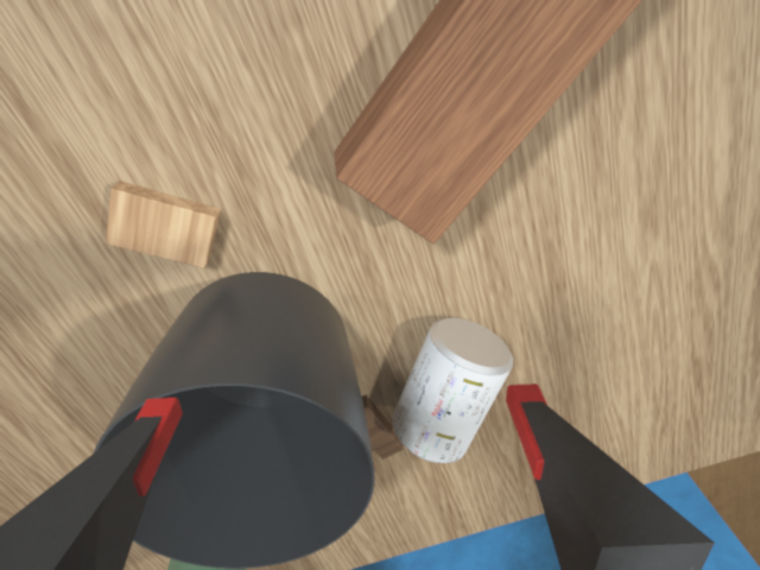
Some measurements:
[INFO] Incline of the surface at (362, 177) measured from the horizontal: 0°
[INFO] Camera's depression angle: 59°
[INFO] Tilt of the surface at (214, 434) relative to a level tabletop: 84°
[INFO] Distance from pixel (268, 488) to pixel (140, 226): 23 centimeters
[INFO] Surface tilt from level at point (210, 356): 87°
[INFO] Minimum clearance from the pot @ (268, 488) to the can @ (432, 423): 5 centimeters
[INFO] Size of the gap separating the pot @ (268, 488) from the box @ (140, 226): 2 centimeters
